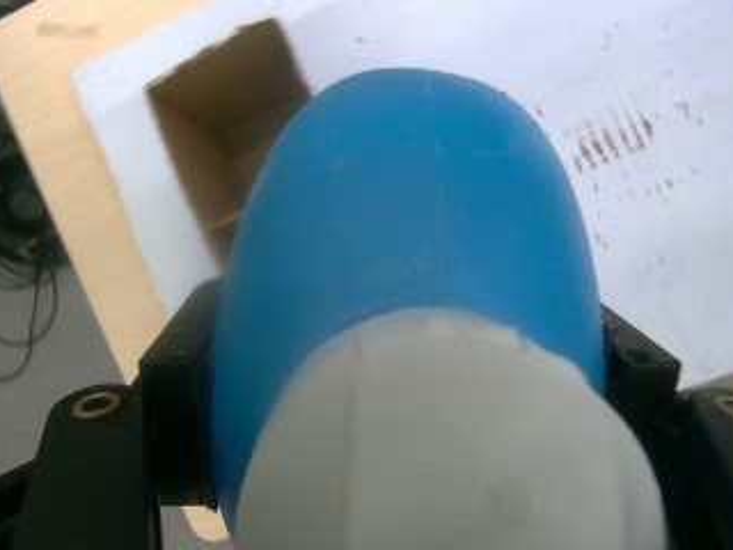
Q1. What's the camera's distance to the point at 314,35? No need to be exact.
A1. 462 millimetres

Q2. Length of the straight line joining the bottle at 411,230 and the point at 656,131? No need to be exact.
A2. 468 millimetres

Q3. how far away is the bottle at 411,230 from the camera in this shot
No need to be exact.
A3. 81 millimetres

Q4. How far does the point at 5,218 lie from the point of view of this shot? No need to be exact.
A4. 1116 millimetres

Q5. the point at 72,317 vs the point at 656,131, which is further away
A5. The point at 72,317

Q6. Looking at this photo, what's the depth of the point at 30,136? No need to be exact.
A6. 494 millimetres

